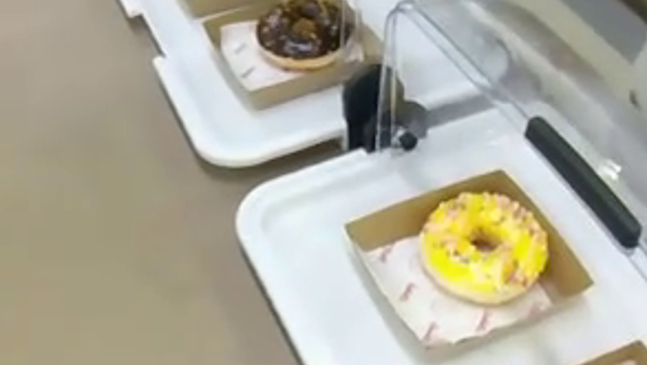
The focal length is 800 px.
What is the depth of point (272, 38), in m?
0.754
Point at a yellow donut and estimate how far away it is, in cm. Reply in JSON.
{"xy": [482, 246], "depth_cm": 58.2}
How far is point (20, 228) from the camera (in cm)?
69.0
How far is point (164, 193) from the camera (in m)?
0.690
